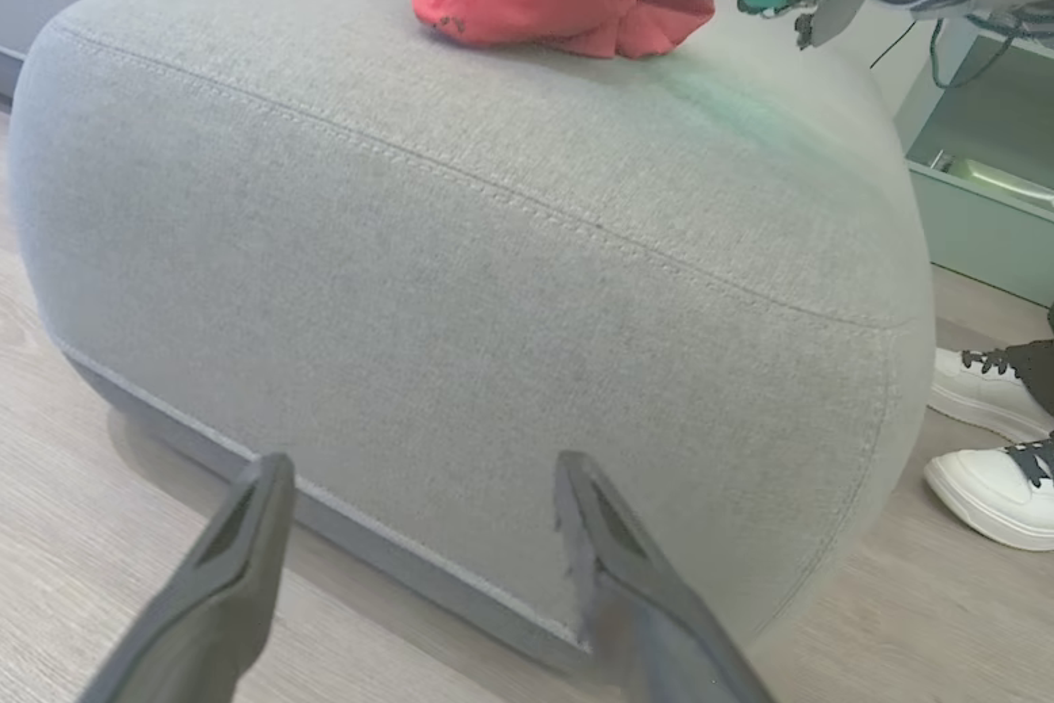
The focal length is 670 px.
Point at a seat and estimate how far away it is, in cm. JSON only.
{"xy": [461, 266], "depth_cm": 30.7}
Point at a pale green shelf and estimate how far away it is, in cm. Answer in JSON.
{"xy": [1043, 183], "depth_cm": 136.8}
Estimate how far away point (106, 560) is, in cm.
48.4
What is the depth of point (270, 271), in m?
0.351
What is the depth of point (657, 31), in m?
0.398
